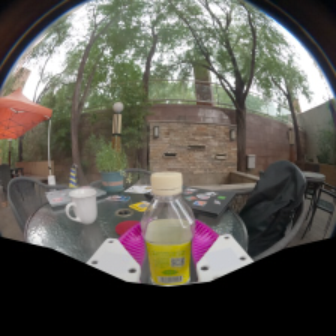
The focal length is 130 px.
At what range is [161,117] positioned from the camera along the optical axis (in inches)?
128.33

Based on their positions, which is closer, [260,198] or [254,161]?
[260,198]

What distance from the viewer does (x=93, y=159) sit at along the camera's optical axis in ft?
9.823

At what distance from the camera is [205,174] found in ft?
11.990

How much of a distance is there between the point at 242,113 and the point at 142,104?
2.888m

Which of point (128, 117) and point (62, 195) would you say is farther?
point (128, 117)

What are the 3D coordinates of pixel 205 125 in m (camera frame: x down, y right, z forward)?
(-1.186, 1.055, 3.468)

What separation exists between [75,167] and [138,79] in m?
2.745

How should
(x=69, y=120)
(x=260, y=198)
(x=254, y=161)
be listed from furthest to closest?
(x=254, y=161)
(x=69, y=120)
(x=260, y=198)

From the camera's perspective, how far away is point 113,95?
2.789 meters

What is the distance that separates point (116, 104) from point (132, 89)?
2.648ft

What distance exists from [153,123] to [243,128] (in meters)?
2.696

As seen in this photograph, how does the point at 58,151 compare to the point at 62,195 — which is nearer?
the point at 62,195

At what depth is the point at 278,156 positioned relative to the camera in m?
3.728

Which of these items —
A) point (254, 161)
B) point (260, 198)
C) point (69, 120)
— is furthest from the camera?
point (254, 161)

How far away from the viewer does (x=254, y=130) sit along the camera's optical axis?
3.416m

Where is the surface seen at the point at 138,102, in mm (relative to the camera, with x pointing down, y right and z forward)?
(-1576, -735, 2871)

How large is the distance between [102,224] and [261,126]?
4.789 m

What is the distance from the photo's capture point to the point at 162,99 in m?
3.161

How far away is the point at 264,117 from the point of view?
3357 mm

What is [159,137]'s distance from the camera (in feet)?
10.862

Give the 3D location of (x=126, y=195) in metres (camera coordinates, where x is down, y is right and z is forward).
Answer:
(0.145, -0.214, 0.634)

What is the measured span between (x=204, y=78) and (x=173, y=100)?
1.297m
